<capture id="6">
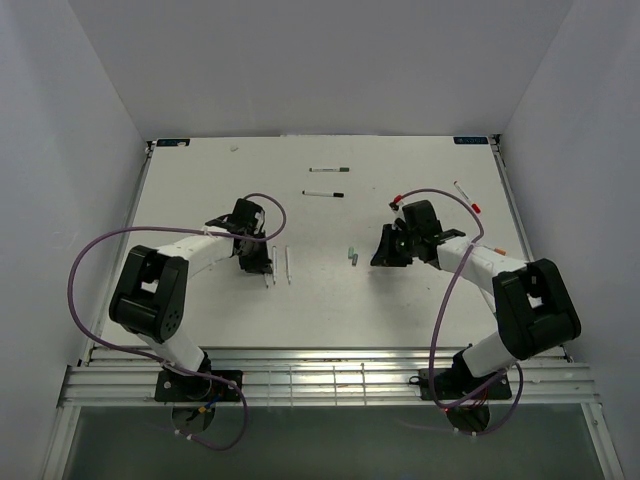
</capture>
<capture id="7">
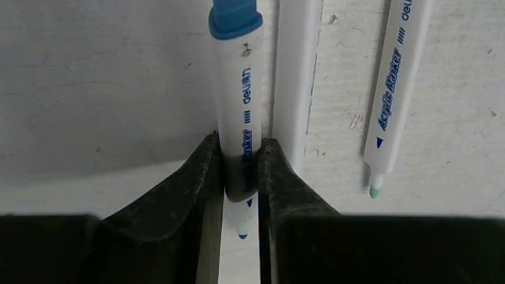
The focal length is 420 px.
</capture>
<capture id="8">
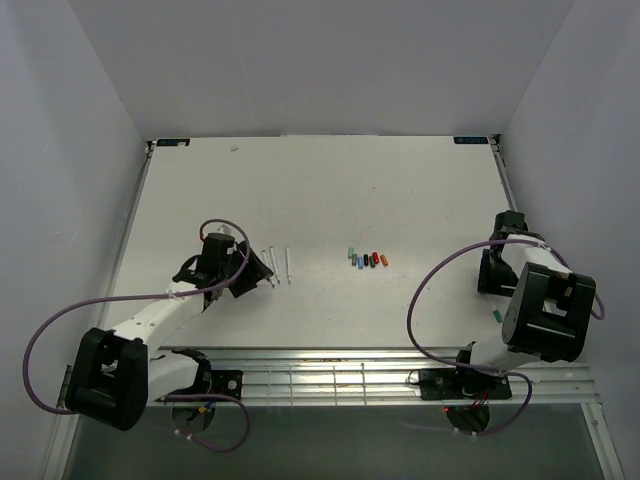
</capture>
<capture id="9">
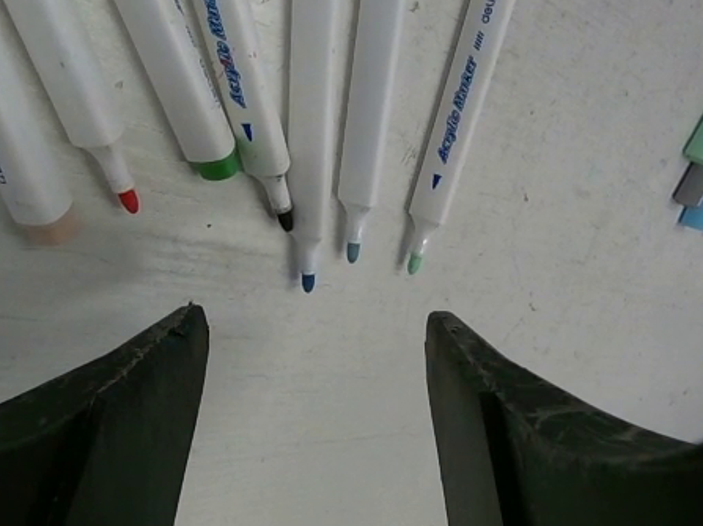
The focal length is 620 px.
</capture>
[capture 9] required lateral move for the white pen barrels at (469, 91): Right.
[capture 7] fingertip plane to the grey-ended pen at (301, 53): 9 millimetres.
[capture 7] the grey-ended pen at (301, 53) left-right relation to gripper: Right.
